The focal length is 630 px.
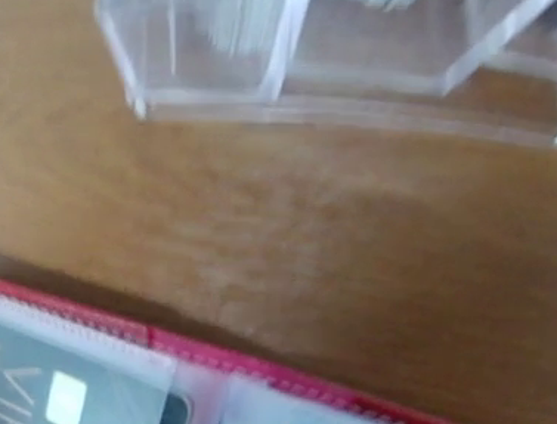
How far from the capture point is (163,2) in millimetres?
89

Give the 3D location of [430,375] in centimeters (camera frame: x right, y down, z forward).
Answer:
(3.0, 3.0, 11.5)

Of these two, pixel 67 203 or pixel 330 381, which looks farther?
pixel 67 203

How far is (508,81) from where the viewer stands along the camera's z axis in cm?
12.0

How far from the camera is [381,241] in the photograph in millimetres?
122

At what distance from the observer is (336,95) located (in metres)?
0.128

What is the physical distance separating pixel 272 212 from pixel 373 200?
0.021 m

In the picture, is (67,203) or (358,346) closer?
(358,346)

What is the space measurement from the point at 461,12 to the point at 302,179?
0.052 meters

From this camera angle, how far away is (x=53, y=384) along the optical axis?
0.128 m

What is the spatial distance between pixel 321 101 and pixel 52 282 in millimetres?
74

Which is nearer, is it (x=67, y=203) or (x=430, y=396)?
(x=430, y=396)

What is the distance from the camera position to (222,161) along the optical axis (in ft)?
0.433

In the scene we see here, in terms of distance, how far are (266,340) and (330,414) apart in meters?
0.020

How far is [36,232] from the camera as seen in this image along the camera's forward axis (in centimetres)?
14.1

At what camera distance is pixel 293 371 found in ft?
0.397

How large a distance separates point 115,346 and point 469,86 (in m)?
0.093

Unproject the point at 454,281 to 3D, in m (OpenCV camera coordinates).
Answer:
(0.034, 0.012, 0.117)

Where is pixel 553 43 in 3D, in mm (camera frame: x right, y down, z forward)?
(59, -38, 117)

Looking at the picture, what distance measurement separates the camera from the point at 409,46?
0.410ft

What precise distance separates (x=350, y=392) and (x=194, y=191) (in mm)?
53
